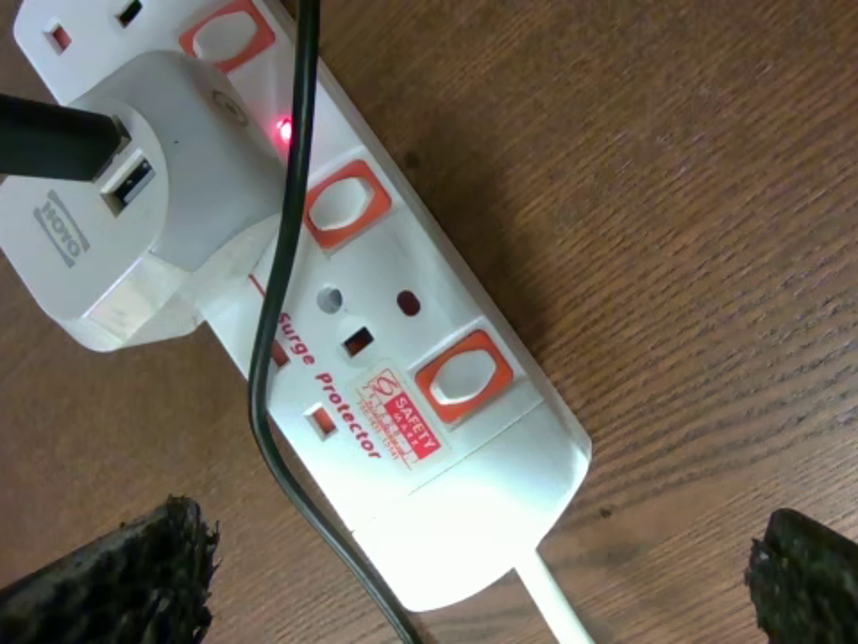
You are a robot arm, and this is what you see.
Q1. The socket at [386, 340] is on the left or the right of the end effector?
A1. Left.

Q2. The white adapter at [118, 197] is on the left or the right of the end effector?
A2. Left.

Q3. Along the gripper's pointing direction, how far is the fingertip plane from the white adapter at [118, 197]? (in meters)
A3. 0.058 meters.

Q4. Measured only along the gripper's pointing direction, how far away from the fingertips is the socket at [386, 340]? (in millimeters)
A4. 67 millimeters.

